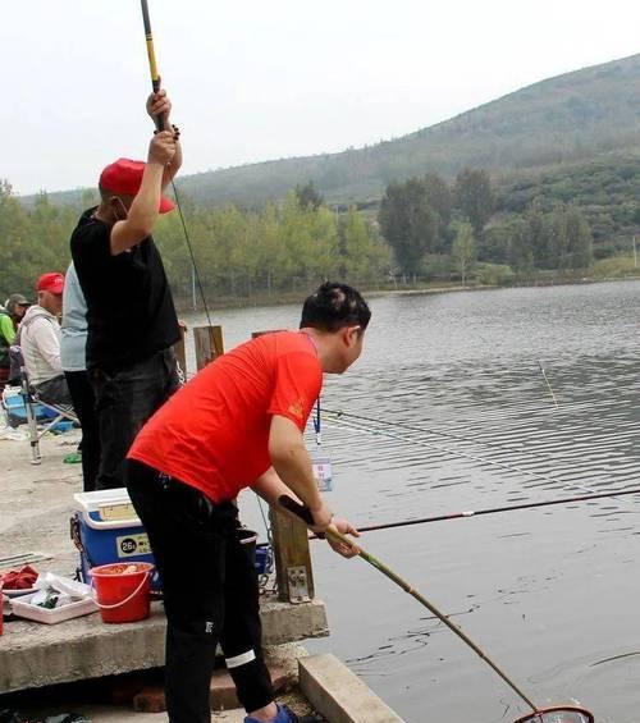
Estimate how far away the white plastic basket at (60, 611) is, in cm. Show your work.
Edge pixels: (10, 610), (97, 610)
Actual span ≈ 36.1 cm
Apparent span = 97 - 10 = 87 px
Focal length ≈ 1140 px
Depth = focal length * actual span / apparent span = 1140 * 36.1 / 87 = 473.0 cm
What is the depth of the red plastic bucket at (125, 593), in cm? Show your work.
Edge pixels: (90, 579), (151, 579)
Actual span ≈ 24.6 cm
Apparent span = 151 - 90 = 61 px
Depth = focal length * actual span / apparent span = 1140 * 24.6 / 61 = 459.7 cm
